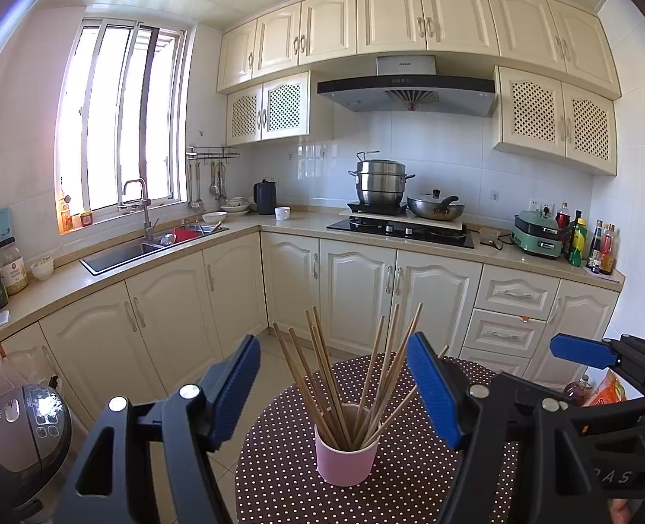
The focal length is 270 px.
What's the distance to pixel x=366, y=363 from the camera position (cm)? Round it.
around 53 cm
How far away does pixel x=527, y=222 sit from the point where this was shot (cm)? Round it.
around 93 cm
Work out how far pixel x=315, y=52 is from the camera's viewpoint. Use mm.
around 1173 mm
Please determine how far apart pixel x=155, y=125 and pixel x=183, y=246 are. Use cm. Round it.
around 97 cm
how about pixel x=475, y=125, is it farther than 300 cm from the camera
no
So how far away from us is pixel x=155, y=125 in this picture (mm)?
around 1303 mm
